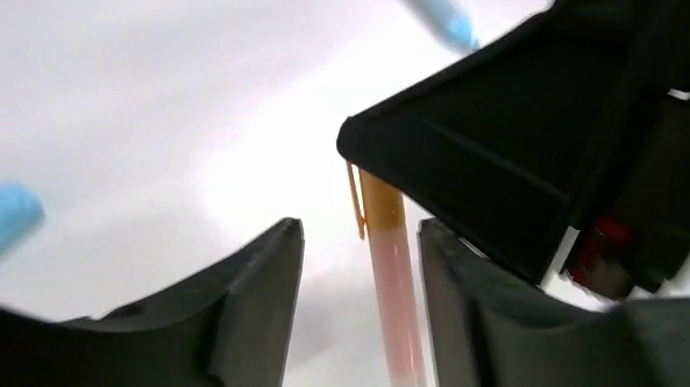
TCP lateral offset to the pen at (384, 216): right: 0.9 centimeters
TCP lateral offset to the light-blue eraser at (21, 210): left: 17.1 centimeters
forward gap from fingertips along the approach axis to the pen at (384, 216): 0.8 centimeters
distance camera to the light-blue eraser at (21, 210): 22.5 centimeters
